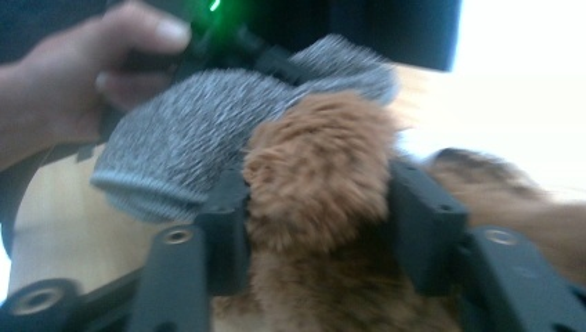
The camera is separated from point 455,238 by 7 cm.
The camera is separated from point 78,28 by 16 cm.
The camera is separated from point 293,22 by 125 cm.
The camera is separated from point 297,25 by 127 cm.
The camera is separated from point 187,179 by 12 cm.
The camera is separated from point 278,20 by 120 cm.
